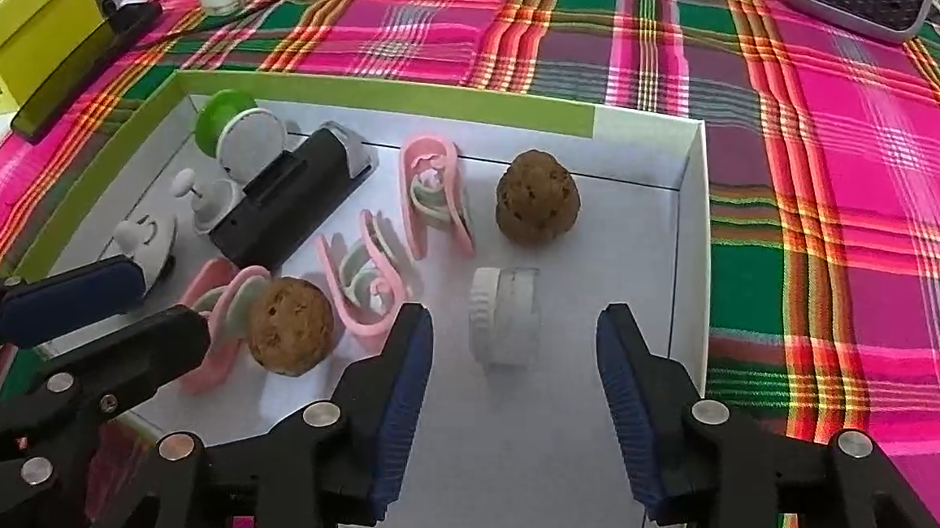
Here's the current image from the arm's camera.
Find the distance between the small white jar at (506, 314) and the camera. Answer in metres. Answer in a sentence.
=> I'd estimate 0.136 metres.
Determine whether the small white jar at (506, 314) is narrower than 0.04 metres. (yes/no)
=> Yes
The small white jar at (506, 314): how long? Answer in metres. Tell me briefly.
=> close to 0.029 metres
